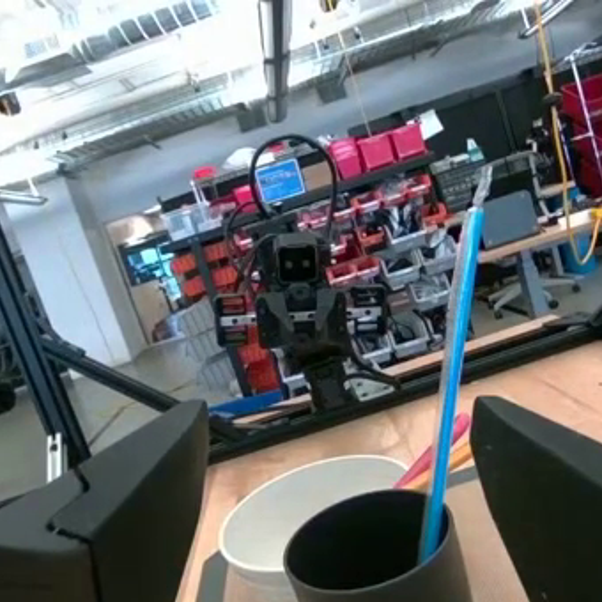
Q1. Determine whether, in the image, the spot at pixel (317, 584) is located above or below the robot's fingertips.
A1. In the image, the spot at pixel (317, 584) is below the robot's fingertips.

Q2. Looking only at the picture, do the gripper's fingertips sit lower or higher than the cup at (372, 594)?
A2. In the picture, the gripper's fingertips appear higher than the cup at (372, 594).

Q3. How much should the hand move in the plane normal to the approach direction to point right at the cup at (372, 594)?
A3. Move the gripper 0.024 meters right and 0.118 meters down.

